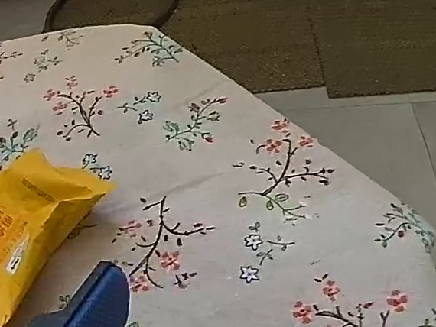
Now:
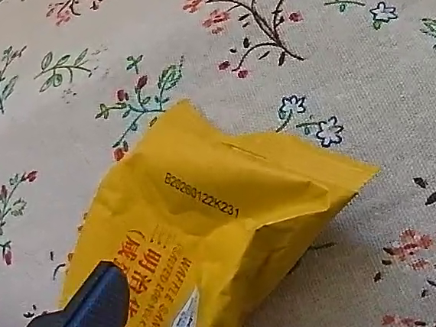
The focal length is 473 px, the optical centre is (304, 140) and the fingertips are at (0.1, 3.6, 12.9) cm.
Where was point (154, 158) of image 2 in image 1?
[17, 171]
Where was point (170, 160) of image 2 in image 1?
[25, 173]
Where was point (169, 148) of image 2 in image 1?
[25, 168]
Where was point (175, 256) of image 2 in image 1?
[19, 219]
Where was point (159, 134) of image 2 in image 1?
[20, 162]
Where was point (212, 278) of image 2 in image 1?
[35, 229]
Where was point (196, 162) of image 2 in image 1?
[38, 175]
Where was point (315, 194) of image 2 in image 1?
[85, 190]
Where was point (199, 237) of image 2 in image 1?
[32, 211]
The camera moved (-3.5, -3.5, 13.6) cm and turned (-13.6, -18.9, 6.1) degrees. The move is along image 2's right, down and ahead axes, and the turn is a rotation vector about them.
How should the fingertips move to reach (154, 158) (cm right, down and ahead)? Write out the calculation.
Match in image 1: (17, 171)
Lens distortion: too large to triangulate
Estimated depth ≈ 13.2 cm
Right of the camera ≈ -4.4 cm
Down from the camera ≈ 0.5 cm
Offset = (right, down, depth) − fingertips = (-4.4, 0.5, 13.2) − (0.1, 3.6, 12.9) = (-4.5, -3.1, 0.3) cm
Is that point where the fingertips would close? no
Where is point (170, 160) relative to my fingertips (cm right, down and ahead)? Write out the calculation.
Match in image 1: (25, 173)
Lens distortion: too large to triangulate
Estimated depth ≈ 12.9 cm
Right of the camera ≈ -3.8 cm
Down from the camera ≈ 0.6 cm
Offset = (right, down, depth) − fingertips = (-3.8, 0.6, 12.9) − (0.1, 3.6, 12.9) = (-3.9, -3.0, 0.0) cm
Is that point where the fingertips would close? no
